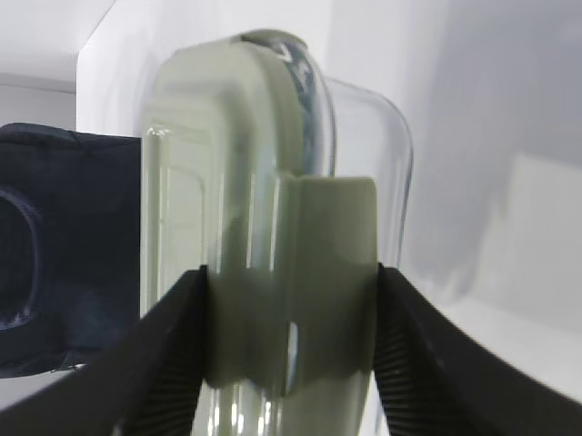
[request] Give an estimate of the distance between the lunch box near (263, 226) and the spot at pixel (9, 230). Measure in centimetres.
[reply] 36.5 cm.
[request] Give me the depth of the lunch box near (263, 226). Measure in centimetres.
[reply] 9.5 cm.
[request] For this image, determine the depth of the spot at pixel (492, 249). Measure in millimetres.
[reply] 170 mm.
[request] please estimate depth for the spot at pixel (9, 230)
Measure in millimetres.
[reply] 376 mm.
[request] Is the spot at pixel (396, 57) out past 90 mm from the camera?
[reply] Yes.
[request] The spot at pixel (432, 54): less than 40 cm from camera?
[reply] Yes.
